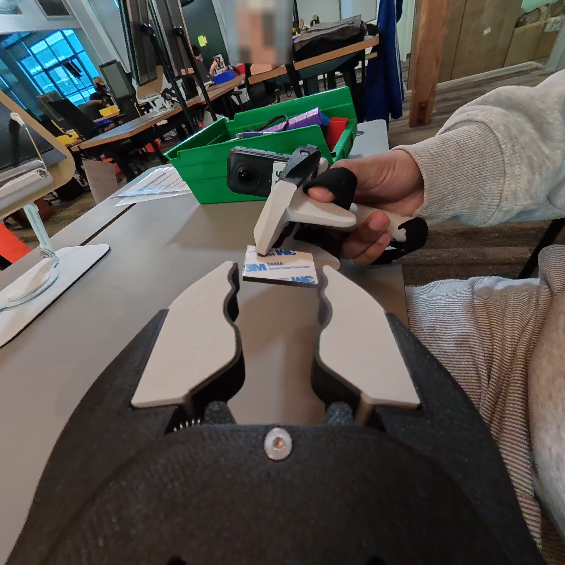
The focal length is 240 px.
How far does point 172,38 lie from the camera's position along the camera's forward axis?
109.0 centimetres

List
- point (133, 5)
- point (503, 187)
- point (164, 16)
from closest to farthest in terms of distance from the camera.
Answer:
point (503, 187), point (133, 5), point (164, 16)

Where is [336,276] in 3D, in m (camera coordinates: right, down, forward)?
(0.026, -0.003, 0.113)

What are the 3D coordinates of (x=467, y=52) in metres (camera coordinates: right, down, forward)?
(2.355, -2.925, 3.019)

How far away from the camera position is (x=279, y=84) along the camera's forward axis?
1.565 m

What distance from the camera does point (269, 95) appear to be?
65.54 inches

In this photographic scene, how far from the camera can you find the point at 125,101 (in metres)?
2.809

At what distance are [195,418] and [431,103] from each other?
3.075m

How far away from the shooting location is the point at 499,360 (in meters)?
0.225

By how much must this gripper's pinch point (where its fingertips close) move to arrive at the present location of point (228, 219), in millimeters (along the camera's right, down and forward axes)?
(-90, -97, 257)

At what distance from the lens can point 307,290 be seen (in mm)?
247

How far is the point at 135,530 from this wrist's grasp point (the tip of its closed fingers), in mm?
119

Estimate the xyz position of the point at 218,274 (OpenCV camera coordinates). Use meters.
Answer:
(-0.031, -0.004, 0.114)

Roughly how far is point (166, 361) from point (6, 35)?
9.219 m

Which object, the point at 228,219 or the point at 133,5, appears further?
the point at 133,5

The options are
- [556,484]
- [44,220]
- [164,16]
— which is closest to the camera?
[556,484]

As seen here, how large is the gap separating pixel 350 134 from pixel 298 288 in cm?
31.8

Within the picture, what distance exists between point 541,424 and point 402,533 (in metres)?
0.195

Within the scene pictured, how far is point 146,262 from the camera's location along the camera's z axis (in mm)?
371

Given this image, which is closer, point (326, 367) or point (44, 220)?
point (326, 367)

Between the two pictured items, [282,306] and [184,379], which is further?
[282,306]

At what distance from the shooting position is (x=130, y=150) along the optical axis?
2.340 meters

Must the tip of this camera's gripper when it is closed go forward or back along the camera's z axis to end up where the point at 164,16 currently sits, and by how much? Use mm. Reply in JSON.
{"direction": "forward", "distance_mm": 885}

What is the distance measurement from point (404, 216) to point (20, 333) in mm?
494

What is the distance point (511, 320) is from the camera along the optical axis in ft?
0.789

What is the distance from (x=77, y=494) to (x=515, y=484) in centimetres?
25.2

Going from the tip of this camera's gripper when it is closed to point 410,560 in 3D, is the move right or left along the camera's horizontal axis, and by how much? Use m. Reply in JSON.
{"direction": "right", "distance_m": 0.021}
